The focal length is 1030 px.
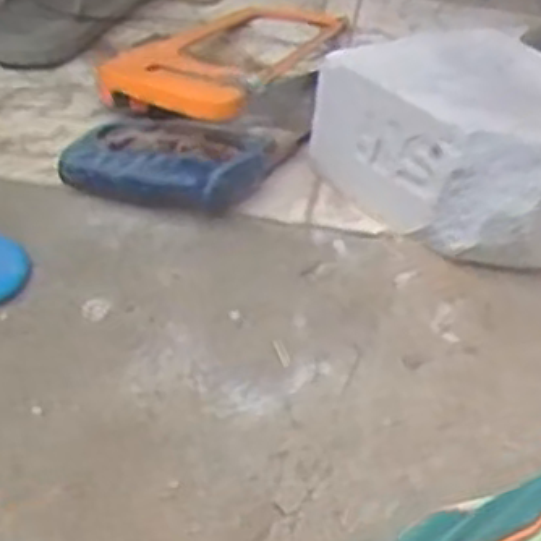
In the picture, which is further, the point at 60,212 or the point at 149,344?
the point at 60,212

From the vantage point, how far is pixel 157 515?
593 millimetres

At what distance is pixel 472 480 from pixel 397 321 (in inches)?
4.87

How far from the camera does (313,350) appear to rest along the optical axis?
66.2 cm

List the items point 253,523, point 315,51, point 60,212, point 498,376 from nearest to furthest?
point 253,523
point 498,376
point 60,212
point 315,51

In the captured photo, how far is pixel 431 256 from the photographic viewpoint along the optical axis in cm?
71.2

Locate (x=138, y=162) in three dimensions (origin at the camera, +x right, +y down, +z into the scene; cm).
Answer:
(-9.0, -7.3, 71.1)

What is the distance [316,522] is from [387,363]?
0.388 ft

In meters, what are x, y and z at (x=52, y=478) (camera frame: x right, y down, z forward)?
(-0.125, 0.120, 0.603)

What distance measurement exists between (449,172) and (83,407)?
0.906 feet

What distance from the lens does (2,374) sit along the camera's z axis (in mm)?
644

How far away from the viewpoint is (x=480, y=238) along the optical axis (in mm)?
683

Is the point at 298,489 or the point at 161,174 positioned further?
the point at 161,174

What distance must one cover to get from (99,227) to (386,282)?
0.203 m

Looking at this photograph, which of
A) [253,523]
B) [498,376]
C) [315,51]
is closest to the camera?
[253,523]

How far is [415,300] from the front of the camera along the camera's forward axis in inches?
27.36

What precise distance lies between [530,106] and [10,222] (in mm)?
366

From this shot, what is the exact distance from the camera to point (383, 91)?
71.3 cm

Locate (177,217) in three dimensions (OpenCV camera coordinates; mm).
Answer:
(-64, -36, 719)

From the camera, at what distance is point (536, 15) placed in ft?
4.000

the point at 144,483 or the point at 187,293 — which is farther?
the point at 187,293

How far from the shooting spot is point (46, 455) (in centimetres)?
61.2
